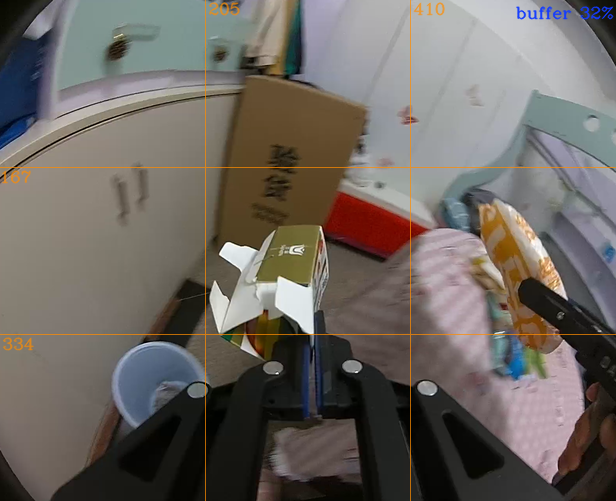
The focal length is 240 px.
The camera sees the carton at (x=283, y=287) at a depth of 99 mm.
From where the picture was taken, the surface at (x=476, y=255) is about 383 mm away.
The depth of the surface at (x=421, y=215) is 1305 mm.
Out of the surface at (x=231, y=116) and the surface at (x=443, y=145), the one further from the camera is the surface at (x=443, y=145).
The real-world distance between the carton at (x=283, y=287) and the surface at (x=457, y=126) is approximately 1639 mm.
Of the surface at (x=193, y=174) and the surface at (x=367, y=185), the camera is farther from the surface at (x=367, y=185).
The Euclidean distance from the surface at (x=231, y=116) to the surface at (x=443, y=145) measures 1263 mm.
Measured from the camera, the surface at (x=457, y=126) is 1165 mm away.
